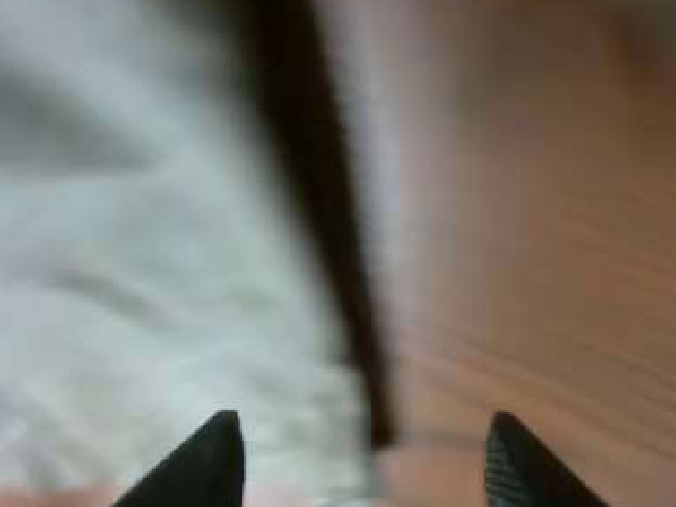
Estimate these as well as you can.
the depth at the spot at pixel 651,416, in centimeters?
Close to 18.9 cm.
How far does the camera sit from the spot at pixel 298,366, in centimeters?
About 20.1 cm.
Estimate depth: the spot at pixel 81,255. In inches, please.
I'd say 7.4 in.
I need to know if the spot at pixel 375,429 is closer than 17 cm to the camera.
no
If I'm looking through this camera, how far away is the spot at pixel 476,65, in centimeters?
13.6 cm or so.
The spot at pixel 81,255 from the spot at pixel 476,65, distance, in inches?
My estimate is 5.3 in.
